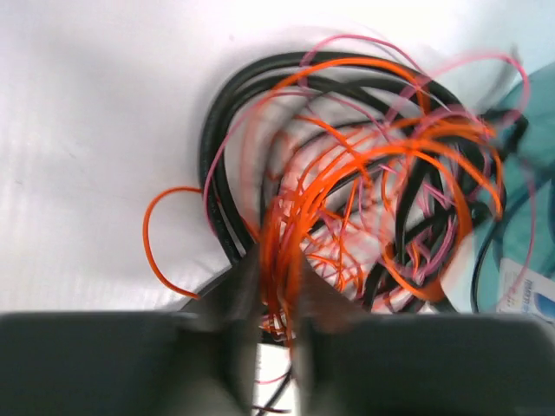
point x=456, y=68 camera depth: 17.9 cm
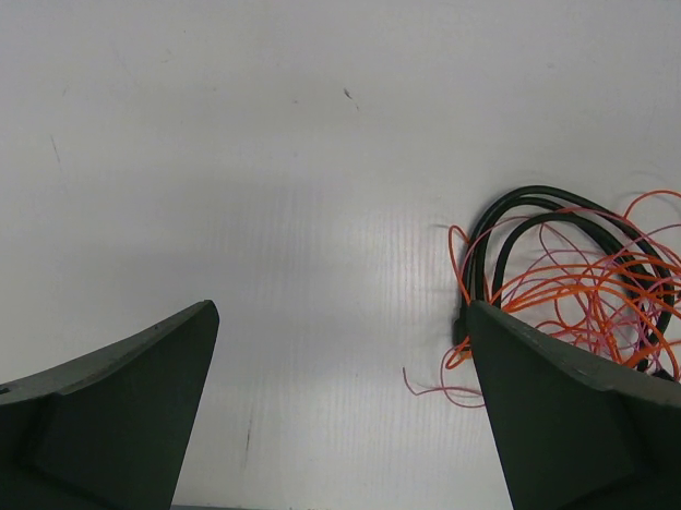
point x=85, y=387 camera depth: 7.7 cm
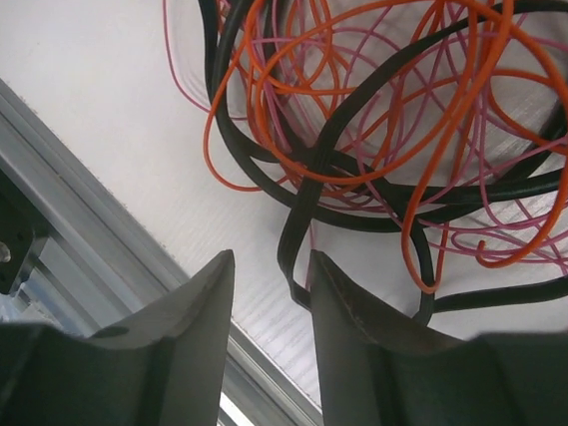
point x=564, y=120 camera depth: 12.2 cm
